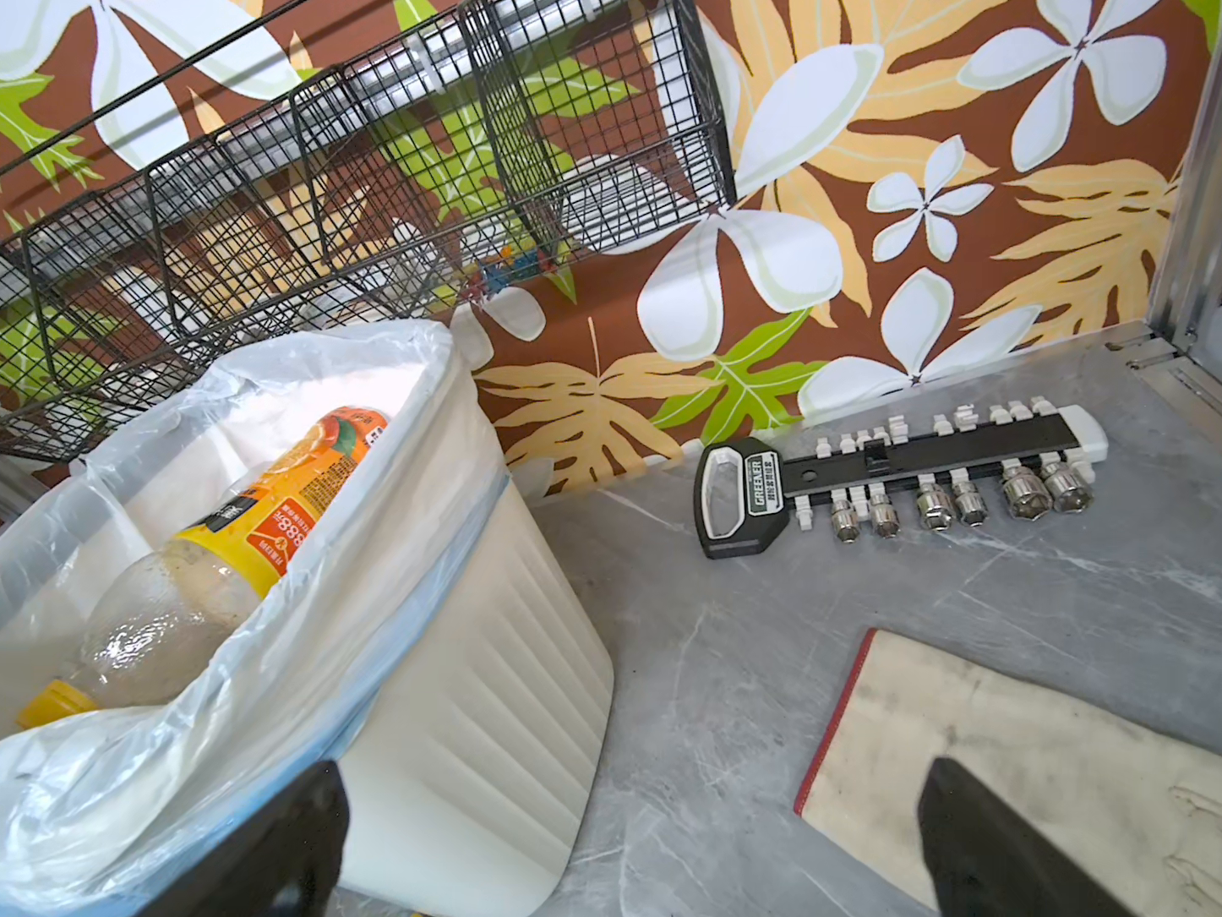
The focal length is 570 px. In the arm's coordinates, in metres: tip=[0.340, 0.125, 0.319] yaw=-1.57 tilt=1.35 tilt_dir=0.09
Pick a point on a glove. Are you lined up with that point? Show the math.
Glove: at (1089, 806)
Where the gripper would land if lowered straight down: below the picture
Offset right in the picture: about 0.145 m
Offset up in the picture: about 0.076 m
Picture right, in the arm's axes = (cos(yaw), sin(yaw)) = (cos(-1.57), sin(-1.57)) = (0.001, -1.000)
Picture up, in the arm's axes = (-sin(yaw), cos(yaw)) = (1.000, 0.001)
Move = offset right * picture right + offset up * picture up = 0.145 * (0.001, -1.000) + 0.076 * (1.000, 0.001) = (0.076, -0.145) m
Target = tip + move = (0.340, 0.125) + (0.076, -0.145) = (0.416, -0.020) m
Length of the move = sqrt(0.076^2 + (-0.145)^2) = 0.164 m
Lined up (within 0.02 m)? 0.164 >= 0.02, so no
